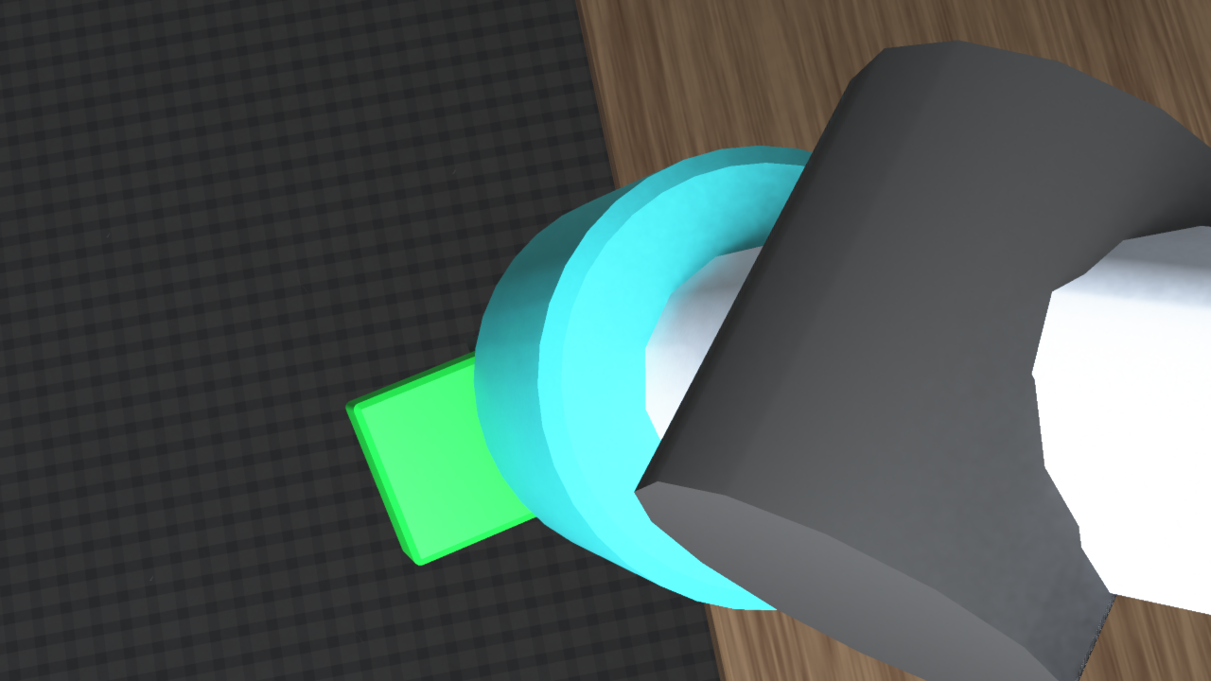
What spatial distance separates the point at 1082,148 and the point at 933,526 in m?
0.044

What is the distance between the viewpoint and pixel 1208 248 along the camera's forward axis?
7.28 inches

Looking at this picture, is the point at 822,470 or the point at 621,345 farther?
the point at 621,345

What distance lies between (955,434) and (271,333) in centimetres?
129.1

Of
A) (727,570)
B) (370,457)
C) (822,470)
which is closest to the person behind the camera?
(822,470)

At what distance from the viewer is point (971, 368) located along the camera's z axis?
0.185m

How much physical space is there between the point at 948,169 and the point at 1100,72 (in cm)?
54.7

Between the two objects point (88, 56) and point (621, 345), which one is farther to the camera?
point (88, 56)

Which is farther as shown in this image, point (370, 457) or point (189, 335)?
point (189, 335)

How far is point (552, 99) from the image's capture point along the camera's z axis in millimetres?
1495

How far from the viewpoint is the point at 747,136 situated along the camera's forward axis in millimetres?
703

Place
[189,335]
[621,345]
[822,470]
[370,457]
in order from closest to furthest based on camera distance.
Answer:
1. [822,470]
2. [621,345]
3. [370,457]
4. [189,335]

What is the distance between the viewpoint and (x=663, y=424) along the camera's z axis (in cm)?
26.9

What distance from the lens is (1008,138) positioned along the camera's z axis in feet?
0.631

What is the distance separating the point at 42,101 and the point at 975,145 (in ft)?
4.615

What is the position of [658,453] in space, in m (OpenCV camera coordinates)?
(0.006, 0.013, 0.205)

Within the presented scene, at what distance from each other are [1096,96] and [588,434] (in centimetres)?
10.5

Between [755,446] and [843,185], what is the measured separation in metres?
0.033

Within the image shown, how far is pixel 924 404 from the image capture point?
183 millimetres

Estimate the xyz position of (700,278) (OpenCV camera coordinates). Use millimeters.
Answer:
(14, -9, 269)

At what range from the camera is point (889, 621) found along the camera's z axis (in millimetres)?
202

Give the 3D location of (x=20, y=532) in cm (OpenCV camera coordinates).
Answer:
(-44.7, 14.7, 139.3)

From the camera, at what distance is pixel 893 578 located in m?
0.183
